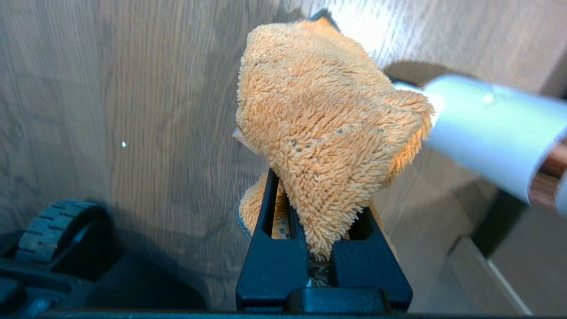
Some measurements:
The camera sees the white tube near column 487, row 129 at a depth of 226 mm.
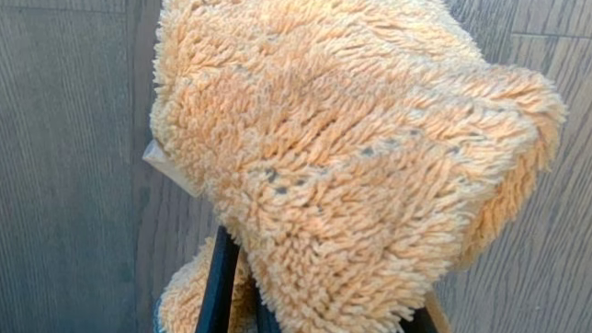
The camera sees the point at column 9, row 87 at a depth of 405 mm.
